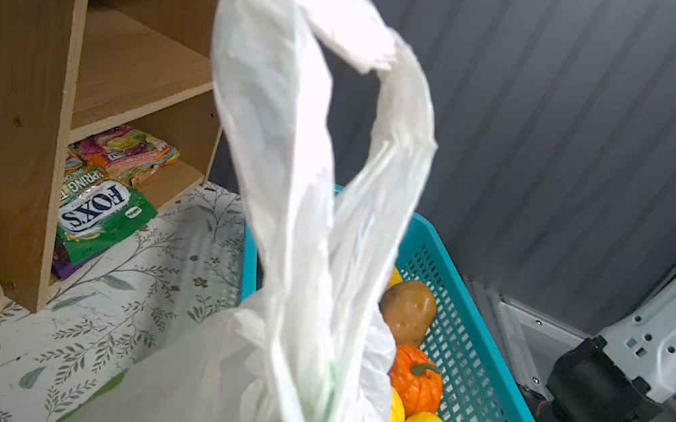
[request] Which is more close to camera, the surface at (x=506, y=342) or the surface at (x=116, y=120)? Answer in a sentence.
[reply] It looks like the surface at (x=116, y=120) is nearer.
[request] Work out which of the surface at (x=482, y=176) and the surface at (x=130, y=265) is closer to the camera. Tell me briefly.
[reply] the surface at (x=130, y=265)
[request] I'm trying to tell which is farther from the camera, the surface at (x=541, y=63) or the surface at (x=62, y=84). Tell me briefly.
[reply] Looks like the surface at (x=541, y=63).
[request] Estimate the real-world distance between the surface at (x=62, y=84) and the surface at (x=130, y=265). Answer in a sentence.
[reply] My estimate is 23.8cm.
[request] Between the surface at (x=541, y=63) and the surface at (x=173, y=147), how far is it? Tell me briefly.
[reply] Estimated: 53.1cm.
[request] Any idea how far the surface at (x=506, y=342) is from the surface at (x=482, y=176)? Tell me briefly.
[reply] Just about 23.5cm.
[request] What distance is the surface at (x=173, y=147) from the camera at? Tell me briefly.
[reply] Looks like 65.0cm.
